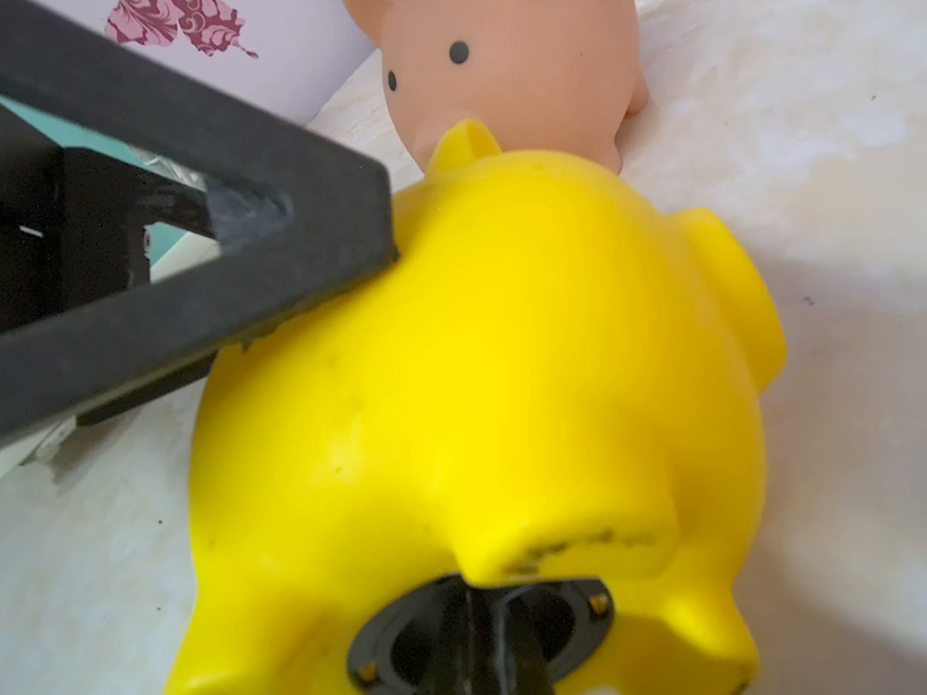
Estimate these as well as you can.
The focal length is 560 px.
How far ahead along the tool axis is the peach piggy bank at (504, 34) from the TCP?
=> Around 151 mm forward.
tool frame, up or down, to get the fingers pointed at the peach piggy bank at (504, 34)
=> The gripper should go up.
